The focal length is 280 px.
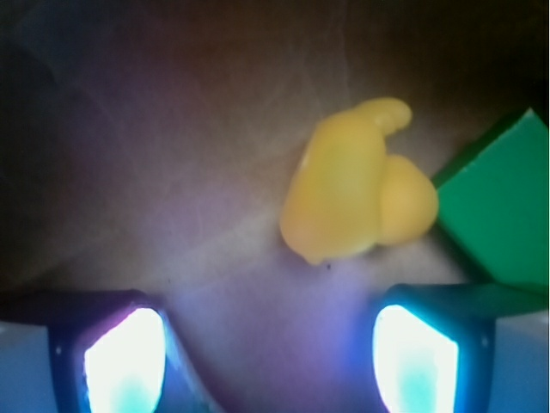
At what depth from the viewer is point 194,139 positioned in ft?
0.25

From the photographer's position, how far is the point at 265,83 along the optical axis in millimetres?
77

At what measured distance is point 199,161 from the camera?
0.250ft

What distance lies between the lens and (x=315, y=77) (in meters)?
0.08

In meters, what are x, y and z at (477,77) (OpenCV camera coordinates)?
(0.066, -0.041, 0.080)

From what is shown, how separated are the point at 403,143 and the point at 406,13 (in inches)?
1.47

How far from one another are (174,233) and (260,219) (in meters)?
0.02

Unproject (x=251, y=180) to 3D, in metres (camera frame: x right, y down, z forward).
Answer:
(-0.003, -0.008, 0.077)

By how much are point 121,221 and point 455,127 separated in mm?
99

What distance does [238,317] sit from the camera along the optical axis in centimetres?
7.4

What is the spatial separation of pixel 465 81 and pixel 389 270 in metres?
0.06

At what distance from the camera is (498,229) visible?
0.216 ft

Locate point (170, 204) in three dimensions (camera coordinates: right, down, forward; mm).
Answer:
(-24, -2, 76)

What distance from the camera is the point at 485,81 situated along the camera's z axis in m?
0.08

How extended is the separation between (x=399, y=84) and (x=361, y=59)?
13 millimetres

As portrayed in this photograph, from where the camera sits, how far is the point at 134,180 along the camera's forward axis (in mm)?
76

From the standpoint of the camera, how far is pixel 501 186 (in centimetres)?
6.5

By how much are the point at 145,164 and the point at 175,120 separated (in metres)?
0.01
